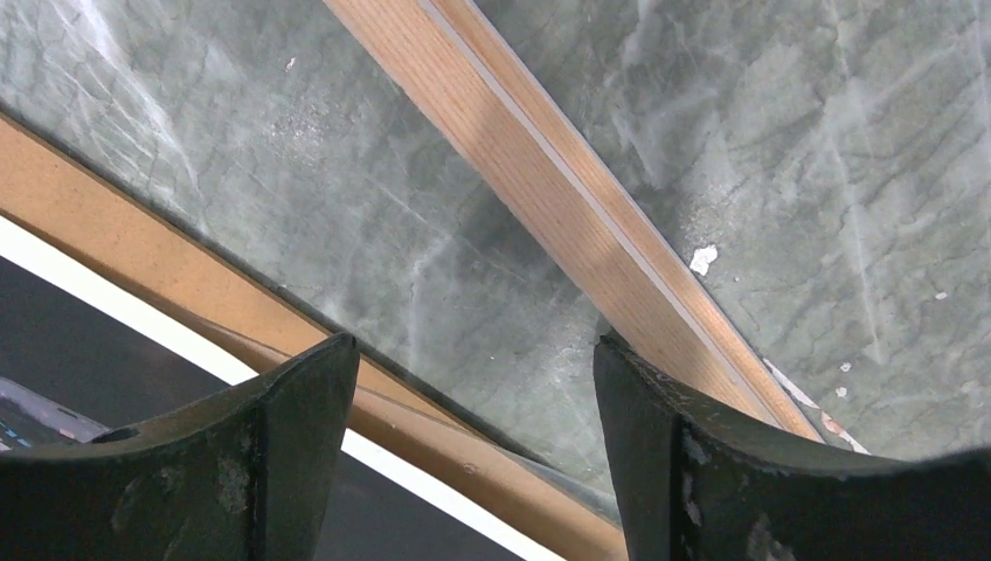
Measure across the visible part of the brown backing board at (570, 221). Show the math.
Physical size ≈ 2.6 cm
Edges: (543, 246), (616, 181)
Apparent size = √((616 − 543)² + (246 − 181)²) = 98 px
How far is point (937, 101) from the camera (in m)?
0.109
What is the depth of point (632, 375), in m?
0.108
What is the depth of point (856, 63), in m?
0.109
